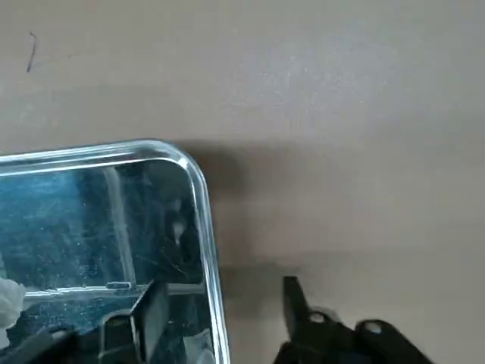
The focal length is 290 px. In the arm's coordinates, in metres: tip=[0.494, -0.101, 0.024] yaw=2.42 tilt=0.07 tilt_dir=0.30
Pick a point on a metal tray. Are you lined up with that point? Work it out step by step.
Metal tray: at (100, 220)
Going straight down, the gripper lands at: (230, 270)
Error right in the picture ≈ -0.072 m
Error up in the picture ≈ 0.033 m
Picture right, in the arm's axes = (cos(yaw), sin(yaw)) = (cos(2.42), sin(2.42)) = (-0.751, 0.661)
Picture up, in the arm's axes = (-sin(yaw), cos(yaw)) = (-0.661, -0.751)
Move = error right × picture right + error up × picture up = -0.072 × (-0.751, 0.661) + 0.033 × (-0.661, -0.751) = (0.032, -0.072) m
Target = tip + move = (0.494, -0.101) + (0.032, -0.072) = (0.526, -0.173) m
Length of the move = √(0.032² + (-0.072)²) = 0.079 m
Lined up (within 0.02 m)? 0.079 ≥ 0.02, so no
